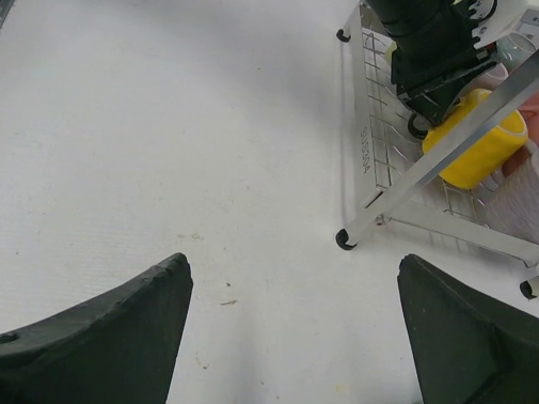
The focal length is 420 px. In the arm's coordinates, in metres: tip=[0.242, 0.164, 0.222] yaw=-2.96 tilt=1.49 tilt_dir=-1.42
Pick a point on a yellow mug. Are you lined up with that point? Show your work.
Yellow mug: pixel (497, 145)
Spot straight below the gripper: (186, 385)
Offset right in the image ≈ 0.273 m
Offset up in the image ≈ 0.246 m
Image right, in the arm's axes = (cos(yaw), sin(yaw)) = (cos(-2.96), sin(-2.96)) = (-0.984, -0.181)
Image up, in the arm's axes = (-sin(yaw), cos(yaw)) = (0.181, -0.984)
Move = offset right * image right + offset up * image up = 0.273 * (-0.984, -0.181) + 0.246 * (0.181, -0.984) = (-0.224, -0.291) m
New position = tip + move = (0.242, 0.164) + (-0.224, -0.291) = (0.018, -0.127) m
Distance to move = sqrt((-0.224)^2 + (-0.291)^2) = 0.367 m
Lined up (within 0.02 m)? 0.367 >= 0.02, so no
